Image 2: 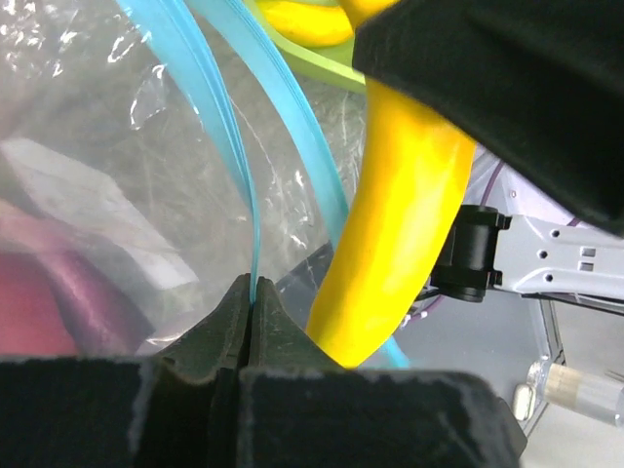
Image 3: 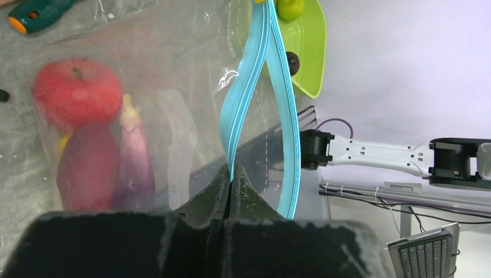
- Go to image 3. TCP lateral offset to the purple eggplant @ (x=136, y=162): left by 14.2 centimeters
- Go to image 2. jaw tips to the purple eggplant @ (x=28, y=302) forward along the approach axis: 5.6 centimeters
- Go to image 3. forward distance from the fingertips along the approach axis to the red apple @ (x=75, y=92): 13.5 centimeters
